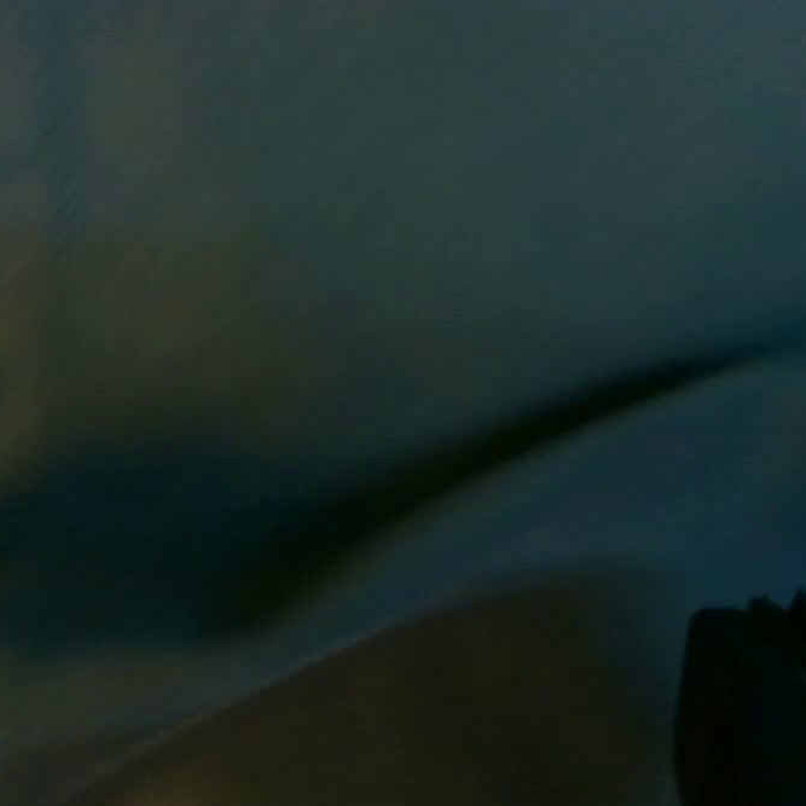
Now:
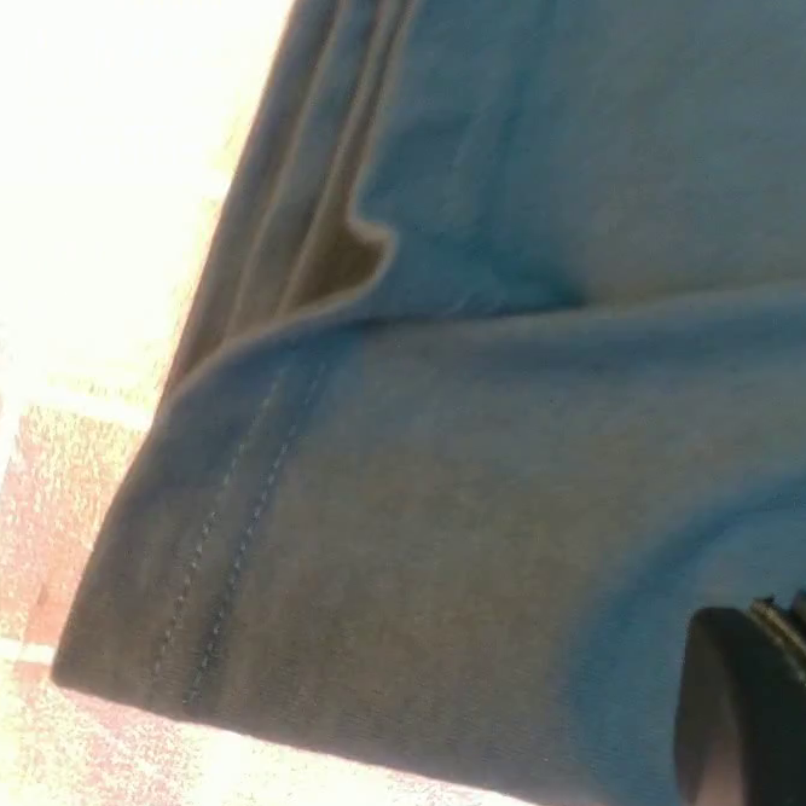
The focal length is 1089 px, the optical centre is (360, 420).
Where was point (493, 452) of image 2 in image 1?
out of view
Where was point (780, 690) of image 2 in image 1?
on the gripper
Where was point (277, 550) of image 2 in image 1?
out of view
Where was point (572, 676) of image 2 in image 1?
out of view
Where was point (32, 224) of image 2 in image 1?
out of view
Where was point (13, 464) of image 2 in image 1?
out of view
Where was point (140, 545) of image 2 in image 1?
out of view
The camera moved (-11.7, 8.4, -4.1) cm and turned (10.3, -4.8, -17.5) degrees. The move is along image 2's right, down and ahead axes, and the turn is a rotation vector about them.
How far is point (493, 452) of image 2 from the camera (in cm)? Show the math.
Same point in image 1: out of view, so can't triangulate
Estimated depth ≈ 17.8 cm
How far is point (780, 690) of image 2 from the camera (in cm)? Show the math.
Same point in image 1: it moves with the camera, so can't triangulate
Estimated depth ≈ 9.8 cm
